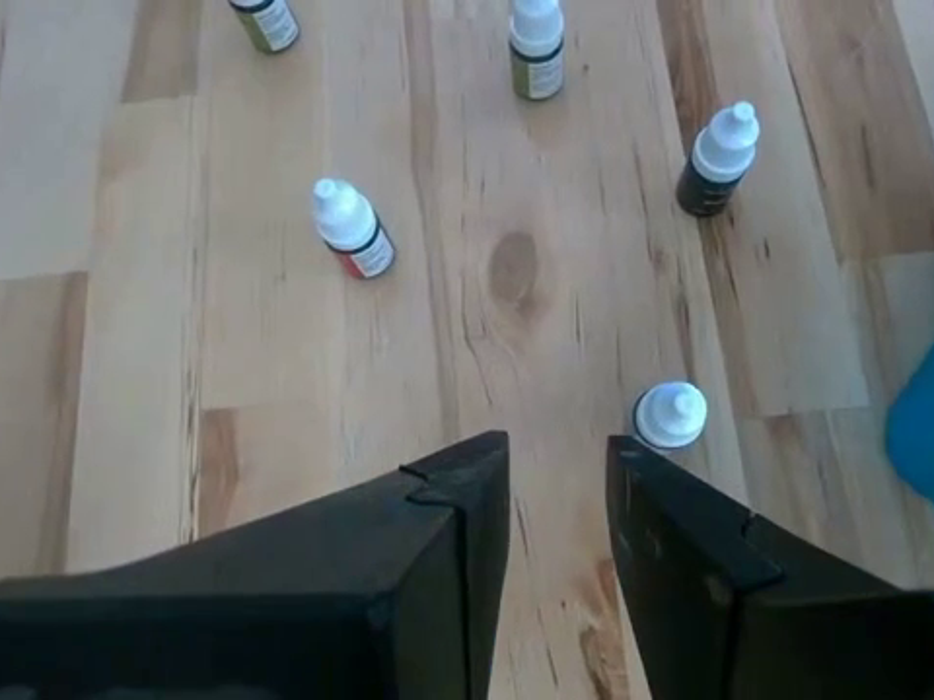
Determine whether the white cap near (x=722, y=154) is narrower than 40 mm. yep
Compute the depth of the white cap near (x=722, y=154) in camera coordinates. A rough figure will do. roughly 186 mm
Can you tell how far the tiny bottle near (x=541, y=59) is from the camera? A rough figure will do. roughly 213 mm
